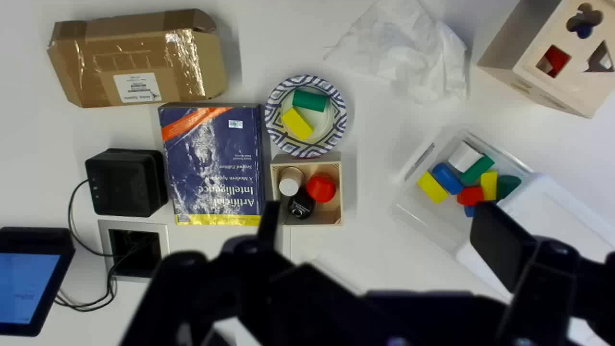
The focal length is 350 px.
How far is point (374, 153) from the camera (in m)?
0.699
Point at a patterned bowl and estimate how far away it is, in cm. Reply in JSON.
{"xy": [341, 117], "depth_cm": 64.7}
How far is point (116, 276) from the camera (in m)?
0.851
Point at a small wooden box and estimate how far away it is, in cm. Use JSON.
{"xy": [337, 192], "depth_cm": 71.7}
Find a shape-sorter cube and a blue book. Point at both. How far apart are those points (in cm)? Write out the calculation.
Shape-sorter cube: pixel (567, 72), depth ≈ 50.2 cm
Blue book: pixel (211, 164), depth ≈ 68.3 cm
Offset in the image plane ≈ 56.9 cm
Depth offset = 68.3 − 50.2 = 18.1 cm
Straight-line distance = √(offset in the image plane² + depth offset²) = √(56.9² + 18.1²) = 59.7 cm
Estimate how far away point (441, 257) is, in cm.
76.6
